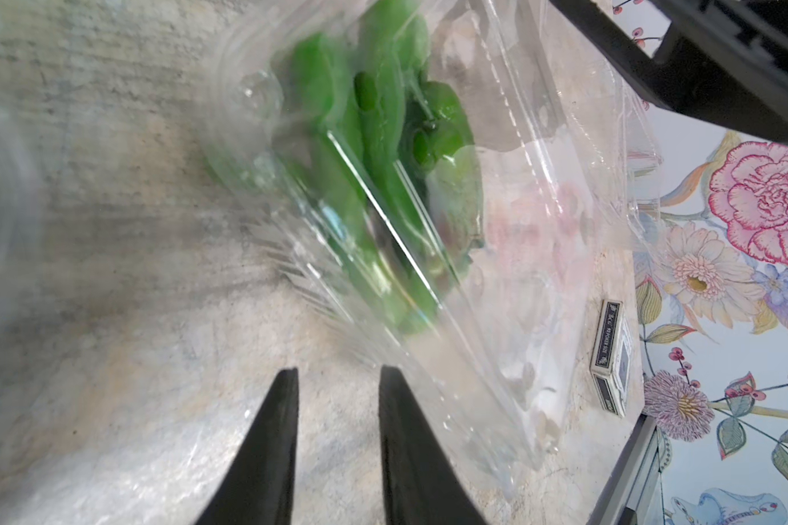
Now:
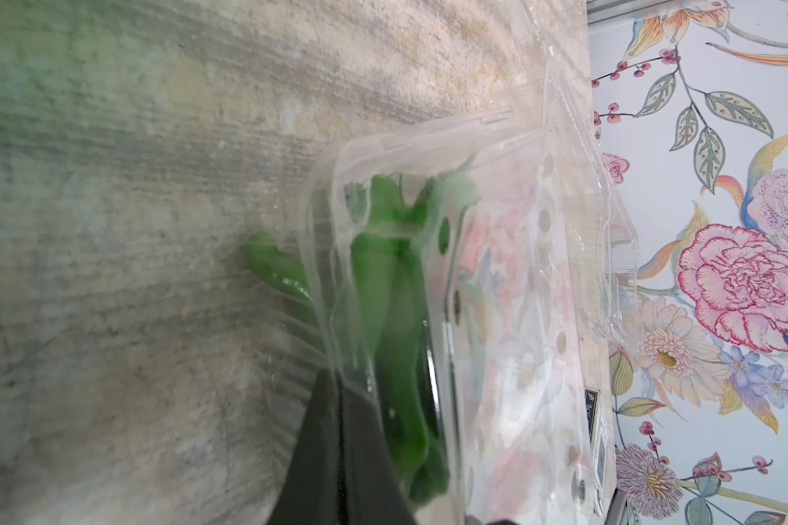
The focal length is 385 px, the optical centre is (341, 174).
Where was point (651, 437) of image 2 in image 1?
[681, 363]
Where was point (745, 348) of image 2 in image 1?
[781, 266]
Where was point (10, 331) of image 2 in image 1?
[46, 68]
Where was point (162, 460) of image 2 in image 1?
[183, 219]
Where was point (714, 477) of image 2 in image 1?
[747, 396]
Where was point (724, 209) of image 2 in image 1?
hidden
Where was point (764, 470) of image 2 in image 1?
out of view
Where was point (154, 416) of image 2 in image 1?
[174, 179]
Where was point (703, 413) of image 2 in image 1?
[736, 335]
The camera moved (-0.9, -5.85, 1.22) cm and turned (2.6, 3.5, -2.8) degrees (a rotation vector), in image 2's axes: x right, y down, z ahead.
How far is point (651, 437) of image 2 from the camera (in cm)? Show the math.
Same point in image 1: (681, 363)
Lens distortion: small, but non-square pixels can throw off triangulation
Depth by eye ≈ 59.0 cm
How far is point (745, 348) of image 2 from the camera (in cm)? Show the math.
Same point in image 1: (781, 266)
Lens distortion: small, but non-square pixels can throw off triangulation
Depth by eye ≈ 53.2 cm
